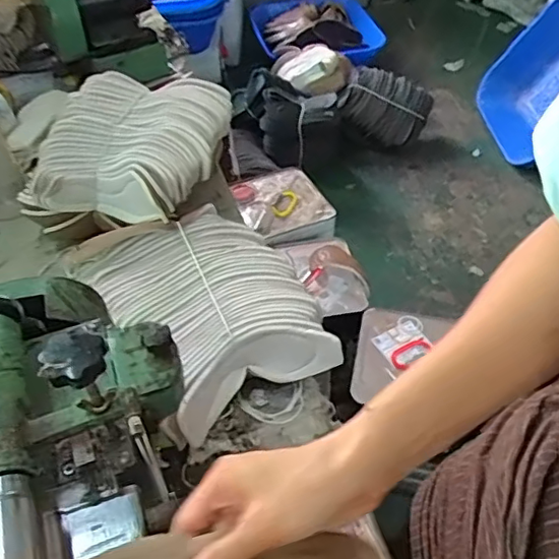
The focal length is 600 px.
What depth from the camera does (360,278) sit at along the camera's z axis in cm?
133.2

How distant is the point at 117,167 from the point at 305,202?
28.66 inches

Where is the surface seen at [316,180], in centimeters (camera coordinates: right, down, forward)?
(12.1, -32.4, 195.0)

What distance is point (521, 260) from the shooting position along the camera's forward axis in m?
0.364

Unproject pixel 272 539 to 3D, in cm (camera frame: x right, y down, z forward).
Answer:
(-0.4, 14.1, 32.6)

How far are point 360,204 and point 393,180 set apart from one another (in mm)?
177

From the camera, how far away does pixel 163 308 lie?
0.727m

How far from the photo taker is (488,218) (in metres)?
1.963

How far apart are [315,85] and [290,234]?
93.2cm

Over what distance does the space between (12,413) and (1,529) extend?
3.12 inches

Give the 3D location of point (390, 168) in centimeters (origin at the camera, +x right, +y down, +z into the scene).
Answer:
(39.3, -39.3, 210.0)

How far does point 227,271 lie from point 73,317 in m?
0.267

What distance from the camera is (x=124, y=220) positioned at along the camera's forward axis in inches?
34.65

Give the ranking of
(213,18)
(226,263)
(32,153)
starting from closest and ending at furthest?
(226,263), (32,153), (213,18)

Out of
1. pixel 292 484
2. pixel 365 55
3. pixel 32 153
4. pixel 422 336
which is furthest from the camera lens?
pixel 365 55

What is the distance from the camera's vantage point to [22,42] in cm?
140.5

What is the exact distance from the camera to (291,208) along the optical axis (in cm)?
150.0

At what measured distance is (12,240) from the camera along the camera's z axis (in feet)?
3.121

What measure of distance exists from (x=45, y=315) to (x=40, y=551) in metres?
0.212

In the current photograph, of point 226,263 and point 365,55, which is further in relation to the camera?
point 365,55

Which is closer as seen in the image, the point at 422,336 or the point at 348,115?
the point at 422,336

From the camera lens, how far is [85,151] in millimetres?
879

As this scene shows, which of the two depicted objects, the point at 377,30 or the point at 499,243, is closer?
the point at 499,243
